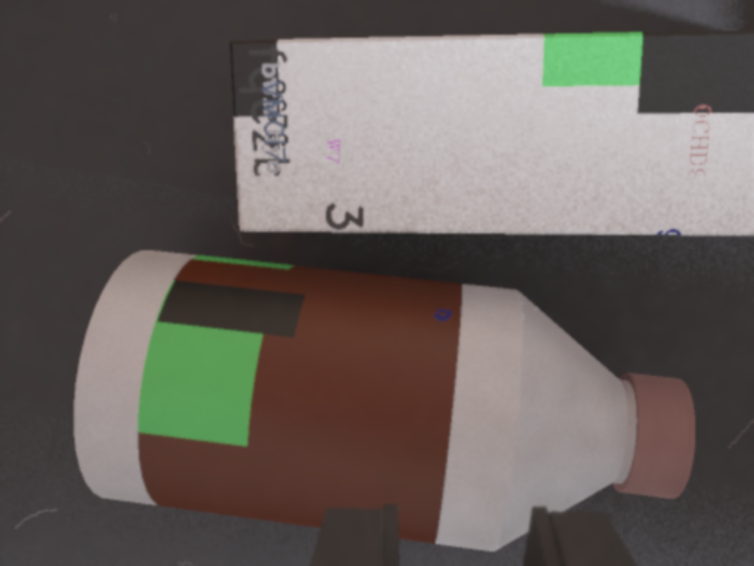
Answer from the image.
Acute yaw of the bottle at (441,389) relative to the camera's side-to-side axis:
5°
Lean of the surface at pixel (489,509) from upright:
74°
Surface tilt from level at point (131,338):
36°
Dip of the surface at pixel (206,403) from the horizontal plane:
13°
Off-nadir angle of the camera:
15°
